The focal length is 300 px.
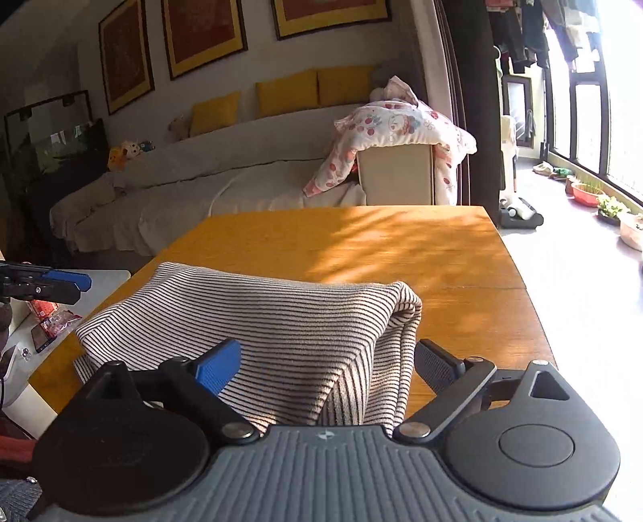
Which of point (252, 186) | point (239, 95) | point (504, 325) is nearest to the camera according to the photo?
point (504, 325)

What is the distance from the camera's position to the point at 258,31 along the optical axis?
1.412 m

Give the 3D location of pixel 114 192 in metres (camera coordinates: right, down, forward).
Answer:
(-1.745, -0.660, 1.960)

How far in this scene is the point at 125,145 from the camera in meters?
1.905

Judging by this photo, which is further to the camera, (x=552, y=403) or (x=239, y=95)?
(x=239, y=95)

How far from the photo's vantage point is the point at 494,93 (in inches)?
40.81

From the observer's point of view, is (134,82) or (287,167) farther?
(134,82)

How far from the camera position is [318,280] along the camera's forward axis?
363mm

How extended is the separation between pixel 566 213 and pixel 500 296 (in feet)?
7.087

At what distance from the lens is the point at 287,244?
1.519 feet

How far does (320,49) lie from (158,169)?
1400 mm

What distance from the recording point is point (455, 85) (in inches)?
38.08

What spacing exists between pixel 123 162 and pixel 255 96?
129.6 centimetres

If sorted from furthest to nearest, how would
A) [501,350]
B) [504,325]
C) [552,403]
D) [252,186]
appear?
[252,186], [504,325], [501,350], [552,403]

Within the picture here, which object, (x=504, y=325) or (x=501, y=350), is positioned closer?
(x=501, y=350)

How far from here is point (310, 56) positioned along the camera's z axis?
144.4 centimetres

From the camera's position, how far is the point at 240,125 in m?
1.628

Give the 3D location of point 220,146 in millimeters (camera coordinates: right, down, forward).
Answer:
(-670, -795, 1697)

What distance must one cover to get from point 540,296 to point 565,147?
9.264 ft

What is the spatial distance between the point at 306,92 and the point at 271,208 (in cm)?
91.7

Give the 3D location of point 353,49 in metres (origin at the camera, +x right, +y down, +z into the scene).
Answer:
(0.152, -1.269, 1.366)

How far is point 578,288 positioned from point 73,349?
1.682 m

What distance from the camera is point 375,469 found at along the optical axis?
0.046 metres
